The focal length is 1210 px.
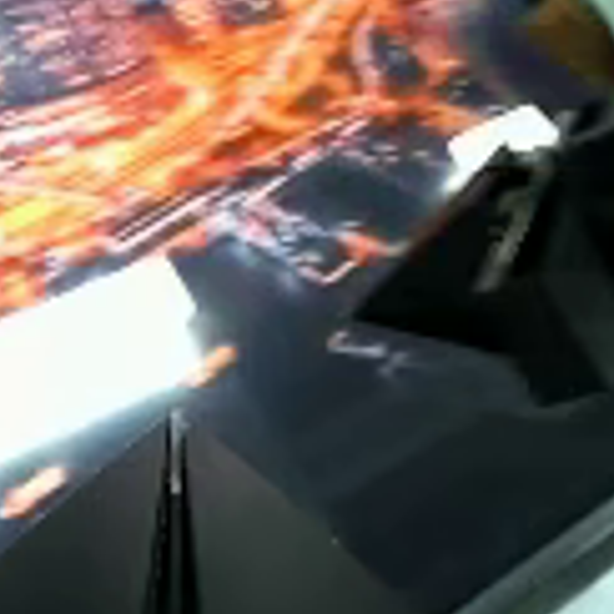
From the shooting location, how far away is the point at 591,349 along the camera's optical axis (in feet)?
0.996

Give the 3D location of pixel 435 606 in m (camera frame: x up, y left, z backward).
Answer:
(-0.134, -0.057, -0.552)

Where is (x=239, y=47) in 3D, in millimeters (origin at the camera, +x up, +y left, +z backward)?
(137, 36, -635)

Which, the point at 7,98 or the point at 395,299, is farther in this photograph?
the point at 7,98

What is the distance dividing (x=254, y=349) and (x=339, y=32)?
206 millimetres

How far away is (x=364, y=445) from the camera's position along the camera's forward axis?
1.864 feet

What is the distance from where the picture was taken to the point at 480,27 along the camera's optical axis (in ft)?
2.355

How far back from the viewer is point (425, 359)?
604mm

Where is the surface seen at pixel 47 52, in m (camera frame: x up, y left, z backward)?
(0.125, 0.126, -0.582)

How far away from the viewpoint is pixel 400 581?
1.803 feet

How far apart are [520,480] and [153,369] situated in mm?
190

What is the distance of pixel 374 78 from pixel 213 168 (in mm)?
123

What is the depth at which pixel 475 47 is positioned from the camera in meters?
0.709

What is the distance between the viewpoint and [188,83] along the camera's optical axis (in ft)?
2.005

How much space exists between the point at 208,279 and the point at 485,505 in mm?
169

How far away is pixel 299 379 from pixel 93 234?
0.117 m

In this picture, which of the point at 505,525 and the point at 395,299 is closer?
the point at 395,299

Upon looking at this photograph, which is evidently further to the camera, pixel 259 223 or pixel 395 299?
pixel 259 223

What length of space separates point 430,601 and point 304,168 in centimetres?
22.0

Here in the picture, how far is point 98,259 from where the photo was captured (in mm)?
547

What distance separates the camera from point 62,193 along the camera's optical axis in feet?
1.813
